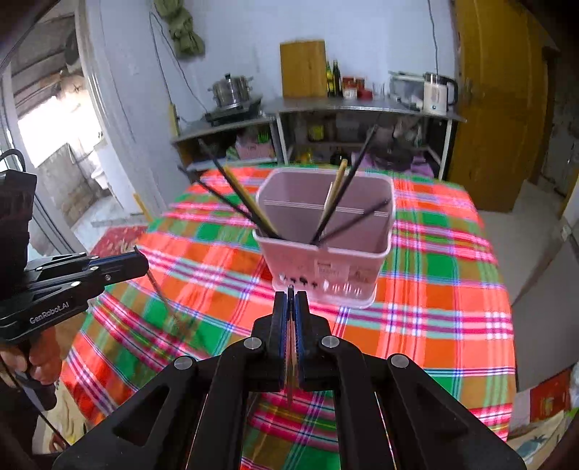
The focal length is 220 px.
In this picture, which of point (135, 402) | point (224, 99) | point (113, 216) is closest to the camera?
point (135, 402)

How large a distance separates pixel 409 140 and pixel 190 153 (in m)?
1.570

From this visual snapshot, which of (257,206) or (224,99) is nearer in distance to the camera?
(257,206)

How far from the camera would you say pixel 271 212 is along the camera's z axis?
0.859ft

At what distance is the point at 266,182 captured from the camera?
0.857 ft

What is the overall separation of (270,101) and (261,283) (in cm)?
148.6

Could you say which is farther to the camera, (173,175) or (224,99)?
(173,175)

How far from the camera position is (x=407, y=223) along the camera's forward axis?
34.8 centimetres

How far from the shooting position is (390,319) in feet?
0.831

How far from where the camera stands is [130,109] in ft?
2.839

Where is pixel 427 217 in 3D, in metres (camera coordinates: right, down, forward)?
(0.257, -0.046, 0.352)

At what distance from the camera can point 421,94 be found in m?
0.953

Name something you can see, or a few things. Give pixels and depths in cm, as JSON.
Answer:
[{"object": "pink basket", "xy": [326, 260], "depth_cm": 22.9}]

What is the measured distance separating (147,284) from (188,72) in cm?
173.1

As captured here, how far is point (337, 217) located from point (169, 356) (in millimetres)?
296

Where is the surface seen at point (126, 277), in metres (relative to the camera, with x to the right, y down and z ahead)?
(-0.127, 0.028, 0.141)

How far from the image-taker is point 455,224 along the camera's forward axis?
326 mm

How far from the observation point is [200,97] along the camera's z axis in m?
1.415
